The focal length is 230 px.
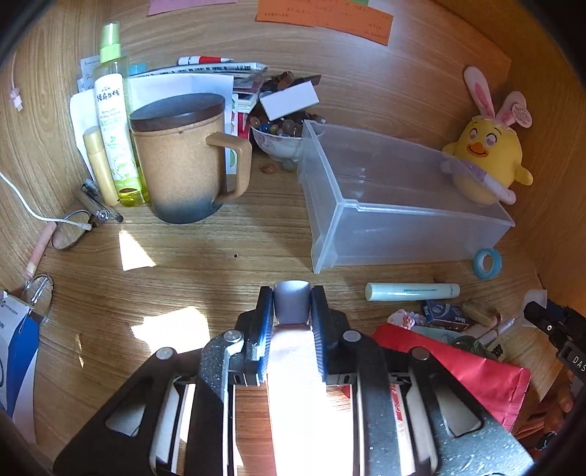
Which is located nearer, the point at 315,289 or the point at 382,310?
the point at 315,289

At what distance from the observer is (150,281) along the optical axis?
0.534ft

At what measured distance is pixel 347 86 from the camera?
299mm

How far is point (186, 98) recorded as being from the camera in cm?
16.4

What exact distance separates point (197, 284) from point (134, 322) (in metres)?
0.064

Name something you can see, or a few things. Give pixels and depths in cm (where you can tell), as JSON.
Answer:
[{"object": "smooth grey cap", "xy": [292, 300], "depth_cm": 10.9}, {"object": "clear bin", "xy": [403, 234]}, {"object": "rough brown mug", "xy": [183, 157], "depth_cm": 15.6}, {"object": "red pouch", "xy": [458, 363]}]

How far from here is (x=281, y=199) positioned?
0.256 m

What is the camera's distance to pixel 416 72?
0.882 feet

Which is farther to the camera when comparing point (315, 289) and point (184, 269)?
point (184, 269)

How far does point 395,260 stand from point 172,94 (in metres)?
0.279

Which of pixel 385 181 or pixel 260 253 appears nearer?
pixel 260 253

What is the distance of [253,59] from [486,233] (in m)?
0.389

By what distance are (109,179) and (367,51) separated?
406mm

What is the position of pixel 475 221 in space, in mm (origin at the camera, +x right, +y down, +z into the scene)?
(177, -14, 163)

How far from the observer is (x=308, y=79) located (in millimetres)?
251

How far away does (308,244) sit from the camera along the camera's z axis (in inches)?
8.43

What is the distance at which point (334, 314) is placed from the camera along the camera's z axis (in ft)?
0.296

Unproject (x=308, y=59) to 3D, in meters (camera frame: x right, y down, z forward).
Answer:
(0.024, -0.270, 0.266)
